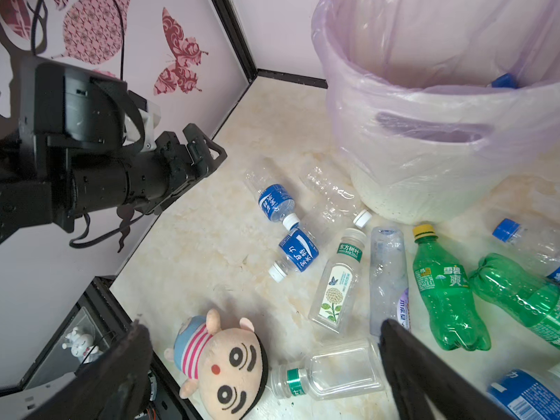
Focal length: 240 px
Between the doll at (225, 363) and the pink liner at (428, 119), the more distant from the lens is the doll.
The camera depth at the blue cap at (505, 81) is 13.1 inches.
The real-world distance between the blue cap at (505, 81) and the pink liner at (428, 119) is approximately 9.9 inches.
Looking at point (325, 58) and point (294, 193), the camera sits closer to point (325, 58).
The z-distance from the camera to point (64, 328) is 22.5 inches.
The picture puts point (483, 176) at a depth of 9.7 inches.
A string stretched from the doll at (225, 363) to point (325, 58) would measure 15.5 inches.
